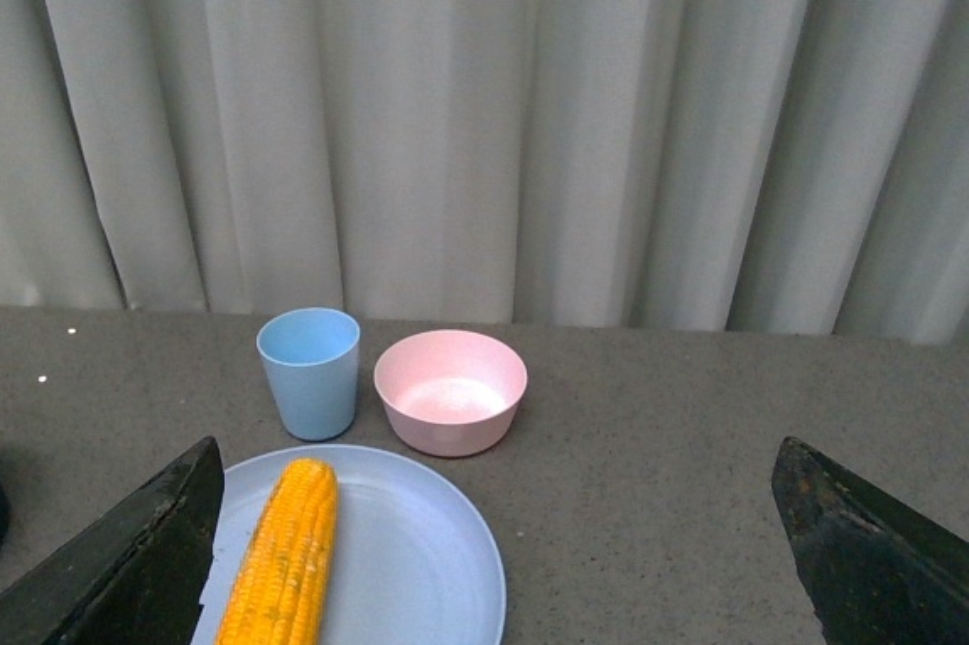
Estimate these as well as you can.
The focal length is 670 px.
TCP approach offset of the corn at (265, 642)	13 cm.
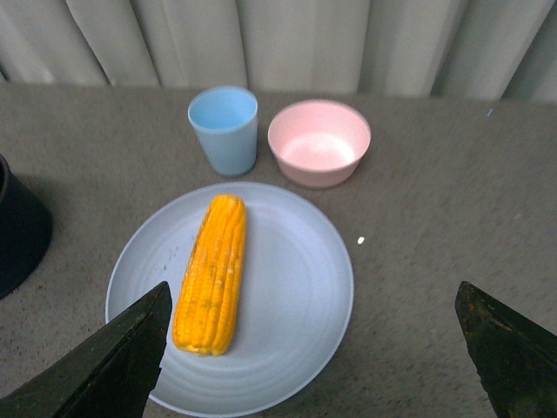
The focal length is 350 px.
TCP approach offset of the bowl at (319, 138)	37 cm.
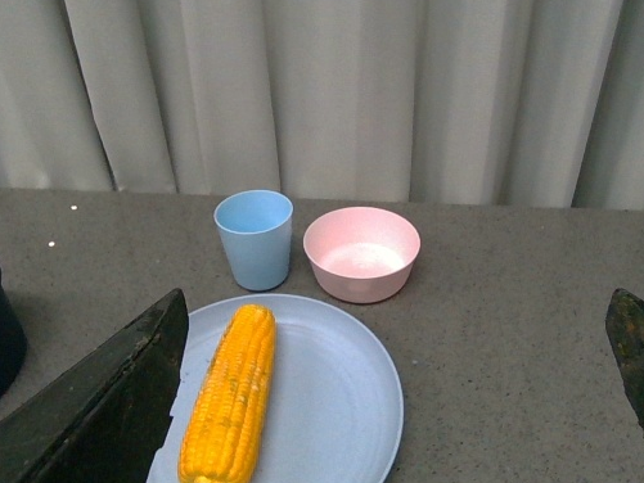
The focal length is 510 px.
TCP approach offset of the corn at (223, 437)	13 cm.
